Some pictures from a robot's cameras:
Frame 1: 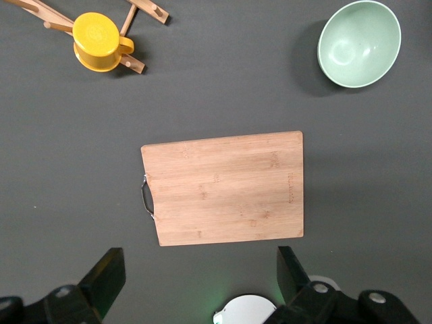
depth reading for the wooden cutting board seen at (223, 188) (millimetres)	559
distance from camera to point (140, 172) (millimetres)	568
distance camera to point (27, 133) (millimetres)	553
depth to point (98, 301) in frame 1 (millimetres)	118
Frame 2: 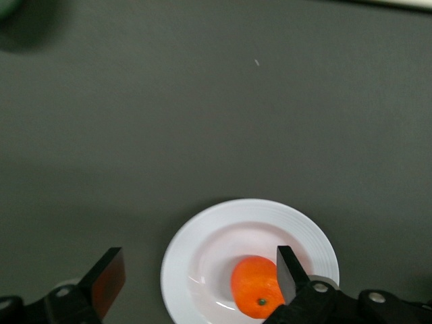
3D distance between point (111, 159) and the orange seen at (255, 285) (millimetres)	234
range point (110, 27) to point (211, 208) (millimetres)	245
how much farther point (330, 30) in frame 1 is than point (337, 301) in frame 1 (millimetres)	357
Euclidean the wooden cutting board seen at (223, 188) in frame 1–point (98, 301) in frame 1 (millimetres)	446
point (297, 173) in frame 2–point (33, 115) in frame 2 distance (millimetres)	340
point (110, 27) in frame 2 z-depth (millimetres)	306
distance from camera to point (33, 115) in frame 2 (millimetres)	325
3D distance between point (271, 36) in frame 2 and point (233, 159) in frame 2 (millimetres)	151
